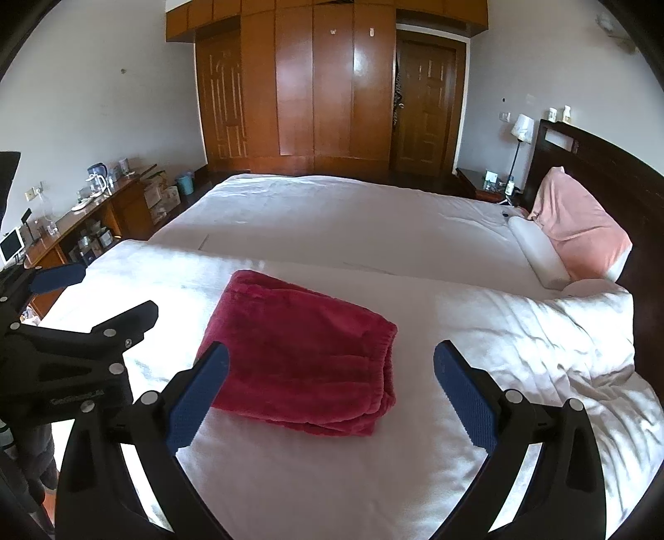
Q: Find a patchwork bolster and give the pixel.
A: I don't see any patchwork bolster in this image.
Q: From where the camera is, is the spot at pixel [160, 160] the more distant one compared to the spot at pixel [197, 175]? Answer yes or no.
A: No
